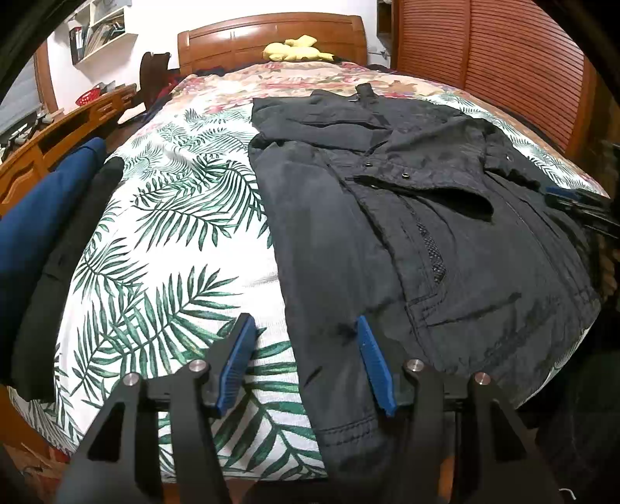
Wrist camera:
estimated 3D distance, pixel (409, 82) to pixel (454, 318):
1068 millimetres
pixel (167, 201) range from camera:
230 millimetres
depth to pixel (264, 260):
160 millimetres
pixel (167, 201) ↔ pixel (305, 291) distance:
207 millimetres
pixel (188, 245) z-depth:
174 millimetres
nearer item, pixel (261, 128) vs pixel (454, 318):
pixel (454, 318)
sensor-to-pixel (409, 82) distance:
746 millimetres
